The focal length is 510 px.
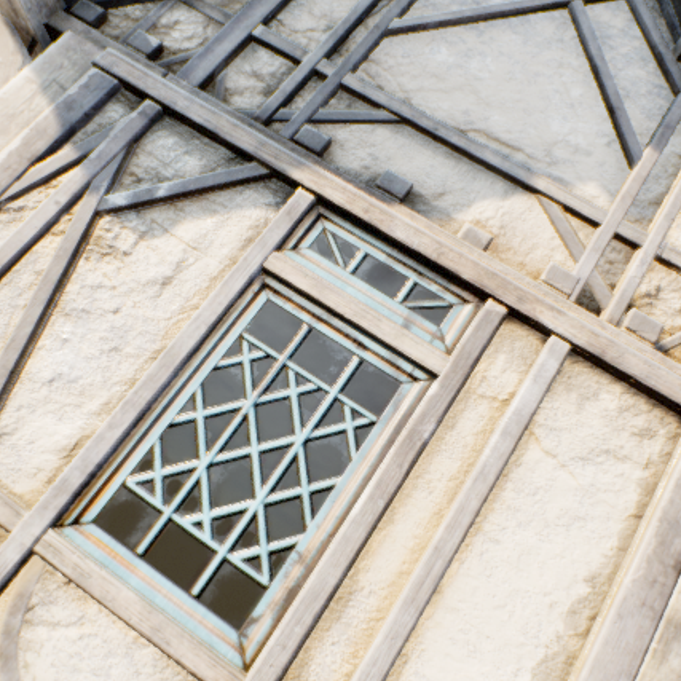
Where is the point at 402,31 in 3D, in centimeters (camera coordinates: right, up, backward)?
(33, 169, -311)

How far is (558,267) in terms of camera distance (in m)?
2.52

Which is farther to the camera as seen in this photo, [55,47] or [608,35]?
[608,35]

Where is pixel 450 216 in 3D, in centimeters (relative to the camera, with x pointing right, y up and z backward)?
(53, 59, -265)

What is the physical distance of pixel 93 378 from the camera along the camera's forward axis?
2.05m

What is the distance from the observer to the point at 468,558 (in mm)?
1876

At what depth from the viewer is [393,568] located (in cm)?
184

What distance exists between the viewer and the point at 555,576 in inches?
73.9

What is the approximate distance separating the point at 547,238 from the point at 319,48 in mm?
1597

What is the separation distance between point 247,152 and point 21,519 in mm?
1859

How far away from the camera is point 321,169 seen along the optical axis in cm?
250

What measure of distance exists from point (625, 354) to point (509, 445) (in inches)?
26.1

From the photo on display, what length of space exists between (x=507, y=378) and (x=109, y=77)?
2398 millimetres

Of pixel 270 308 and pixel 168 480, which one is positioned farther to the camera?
pixel 270 308

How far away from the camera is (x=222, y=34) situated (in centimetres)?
298

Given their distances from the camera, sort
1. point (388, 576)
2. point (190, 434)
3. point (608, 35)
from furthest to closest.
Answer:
point (608, 35)
point (190, 434)
point (388, 576)

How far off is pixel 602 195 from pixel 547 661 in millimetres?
2207

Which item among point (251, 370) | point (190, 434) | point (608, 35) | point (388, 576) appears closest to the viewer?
point (388, 576)

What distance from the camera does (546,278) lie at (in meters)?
2.49

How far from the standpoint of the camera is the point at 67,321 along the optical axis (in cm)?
214

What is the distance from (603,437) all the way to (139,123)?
2.53 meters

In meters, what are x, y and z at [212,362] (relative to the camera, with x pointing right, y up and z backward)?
(-0.54, -0.10, -2.12)

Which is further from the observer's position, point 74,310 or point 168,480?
point 74,310
